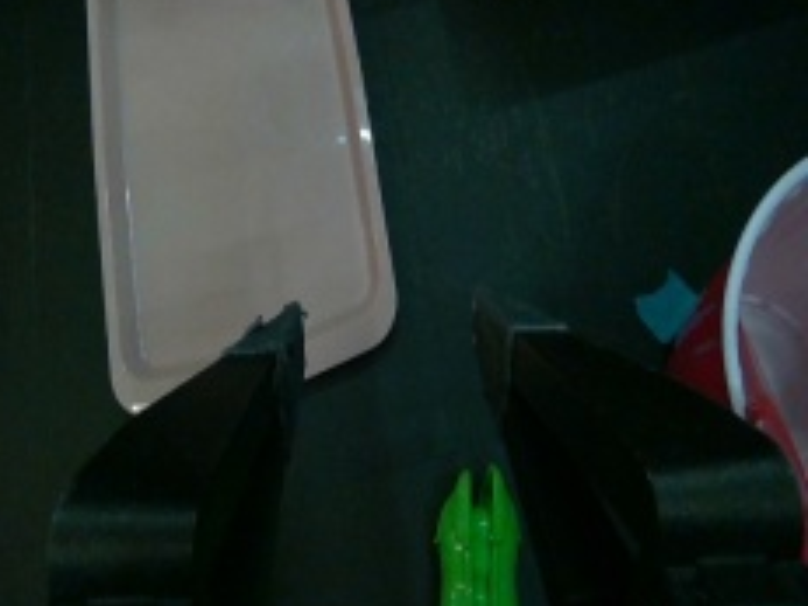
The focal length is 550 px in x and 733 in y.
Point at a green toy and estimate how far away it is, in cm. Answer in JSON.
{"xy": [463, 576], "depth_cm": 21.4}
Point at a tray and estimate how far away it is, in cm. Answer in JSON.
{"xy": [229, 127], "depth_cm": 28.6}
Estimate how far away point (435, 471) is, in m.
0.24
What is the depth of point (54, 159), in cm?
29.5
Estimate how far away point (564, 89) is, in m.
0.27
